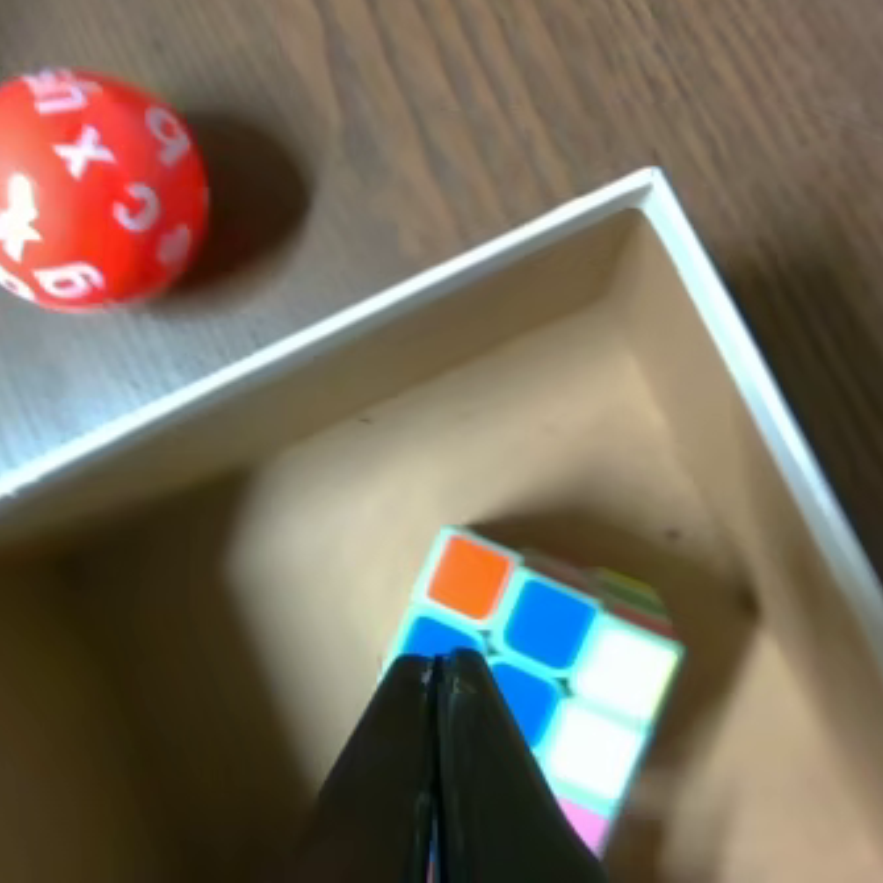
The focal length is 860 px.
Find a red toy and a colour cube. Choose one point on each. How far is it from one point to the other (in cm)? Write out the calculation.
Red toy: pixel (75, 156), depth ~ 20.4 cm
Colour cube: pixel (565, 623), depth ~ 18.1 cm
Gap across the image ~ 15.5 cm
Depth gap = 20.4 - 18.1 = 2.3 cm
Straight-line distance = sqrt(gap across the image**2 + depth gap**2) = sqrt(15.5**2 + 2.3**2) = 15.7 cm
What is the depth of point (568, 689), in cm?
18.0
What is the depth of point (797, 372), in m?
0.24
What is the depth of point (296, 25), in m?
0.26
